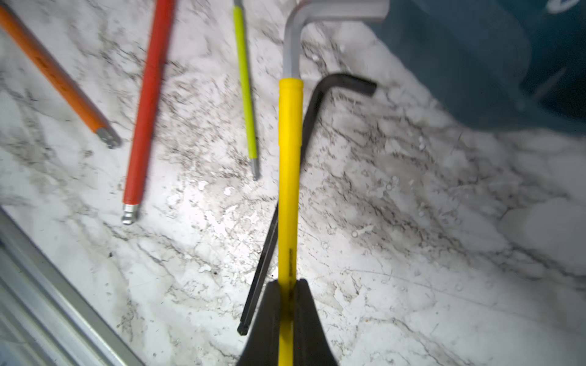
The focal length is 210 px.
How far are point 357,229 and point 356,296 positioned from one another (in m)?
0.056

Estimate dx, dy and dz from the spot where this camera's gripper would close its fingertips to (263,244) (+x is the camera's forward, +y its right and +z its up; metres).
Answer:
(0.085, -0.021, -0.003)

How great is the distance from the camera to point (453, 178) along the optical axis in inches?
6.58

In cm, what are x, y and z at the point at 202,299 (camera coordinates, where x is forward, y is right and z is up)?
(19.3, -7.9, -10.5)

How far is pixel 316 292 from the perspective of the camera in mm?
182

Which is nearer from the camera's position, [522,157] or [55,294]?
[522,157]

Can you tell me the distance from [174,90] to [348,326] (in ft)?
0.829

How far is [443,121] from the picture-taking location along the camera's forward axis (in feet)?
0.545

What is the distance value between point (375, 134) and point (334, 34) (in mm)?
87

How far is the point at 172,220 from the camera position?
194 mm

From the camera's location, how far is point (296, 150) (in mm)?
78

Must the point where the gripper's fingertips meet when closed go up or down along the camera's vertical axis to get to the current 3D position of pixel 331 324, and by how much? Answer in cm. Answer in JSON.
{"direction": "down", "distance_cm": 6.9}

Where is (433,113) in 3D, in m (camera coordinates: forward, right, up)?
(0.167, 0.119, 0.051)

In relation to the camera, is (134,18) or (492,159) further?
(134,18)

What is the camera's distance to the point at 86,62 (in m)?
0.198

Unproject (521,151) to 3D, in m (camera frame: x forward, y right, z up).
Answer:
(0.161, 0.185, 0.020)

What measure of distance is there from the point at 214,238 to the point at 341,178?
12.5cm

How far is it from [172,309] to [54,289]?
0.127m

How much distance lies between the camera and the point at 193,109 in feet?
0.617

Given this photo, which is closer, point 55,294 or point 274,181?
point 274,181

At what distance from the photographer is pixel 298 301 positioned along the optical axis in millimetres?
80

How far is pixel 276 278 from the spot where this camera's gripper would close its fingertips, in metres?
0.096

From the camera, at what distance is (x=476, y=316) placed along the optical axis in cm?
16.9

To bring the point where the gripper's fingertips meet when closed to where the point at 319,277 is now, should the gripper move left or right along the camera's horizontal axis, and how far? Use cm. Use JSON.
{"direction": "right", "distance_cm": 2.7}

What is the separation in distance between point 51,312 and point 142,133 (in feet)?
0.657
